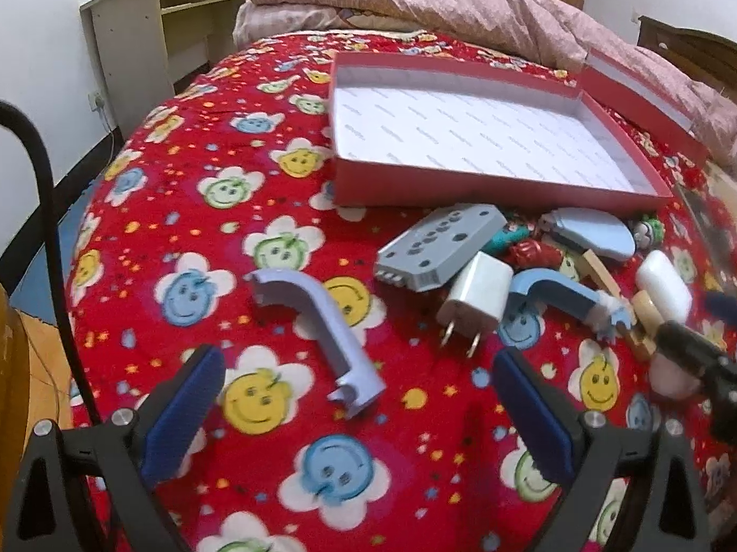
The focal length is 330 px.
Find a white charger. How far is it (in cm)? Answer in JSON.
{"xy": [474, 308], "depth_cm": 12.3}
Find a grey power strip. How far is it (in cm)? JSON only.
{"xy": [427, 254], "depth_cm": 14.0}
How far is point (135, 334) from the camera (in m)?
0.126
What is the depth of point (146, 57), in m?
0.914
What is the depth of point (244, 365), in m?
0.127
